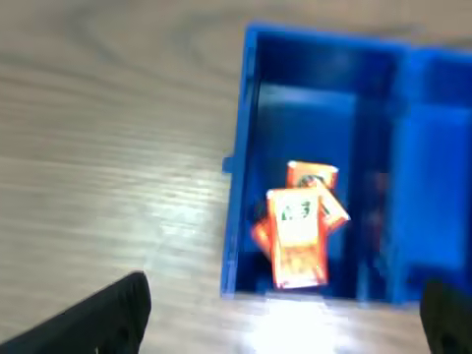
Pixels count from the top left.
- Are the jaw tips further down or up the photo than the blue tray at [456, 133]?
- The jaw tips are further down in the photo.
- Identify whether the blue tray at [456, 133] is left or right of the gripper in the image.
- Pretty sure it's right.
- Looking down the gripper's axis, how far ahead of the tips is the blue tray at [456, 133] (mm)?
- 207 millimeters more.
